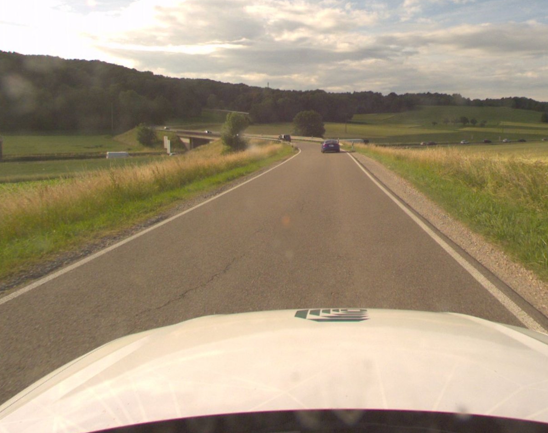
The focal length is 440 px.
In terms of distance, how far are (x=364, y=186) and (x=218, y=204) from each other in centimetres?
543

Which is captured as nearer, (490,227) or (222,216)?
(490,227)

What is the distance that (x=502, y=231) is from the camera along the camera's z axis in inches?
258

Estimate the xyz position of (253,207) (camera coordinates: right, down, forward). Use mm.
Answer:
(-435, -226, 10547)

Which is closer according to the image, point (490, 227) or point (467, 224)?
point (490, 227)

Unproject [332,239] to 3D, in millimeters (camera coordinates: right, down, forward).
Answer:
(942, 339, 7014)

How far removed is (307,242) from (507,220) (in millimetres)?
3484

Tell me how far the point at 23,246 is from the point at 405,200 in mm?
8352

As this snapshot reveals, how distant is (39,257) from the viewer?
663 cm

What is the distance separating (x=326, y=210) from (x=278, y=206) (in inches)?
48.4

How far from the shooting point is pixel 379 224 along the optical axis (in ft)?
26.2

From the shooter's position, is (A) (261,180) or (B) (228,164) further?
(B) (228,164)

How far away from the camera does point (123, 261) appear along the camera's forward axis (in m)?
6.19

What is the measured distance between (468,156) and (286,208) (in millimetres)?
10018

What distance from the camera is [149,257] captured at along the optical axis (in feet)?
20.8

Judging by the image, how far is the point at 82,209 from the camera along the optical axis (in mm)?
10493

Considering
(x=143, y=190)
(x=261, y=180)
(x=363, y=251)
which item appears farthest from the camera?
(x=261, y=180)

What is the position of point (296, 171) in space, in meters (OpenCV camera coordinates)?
(1.20, -2.31, 22.64)

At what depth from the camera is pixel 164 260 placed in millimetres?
6199

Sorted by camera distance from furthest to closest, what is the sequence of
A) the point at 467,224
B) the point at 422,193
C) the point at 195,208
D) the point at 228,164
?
the point at 228,164 > the point at 422,193 > the point at 195,208 > the point at 467,224

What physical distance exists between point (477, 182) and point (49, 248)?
12.0 m

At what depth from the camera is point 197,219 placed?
943cm

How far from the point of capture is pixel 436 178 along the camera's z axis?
51.3ft
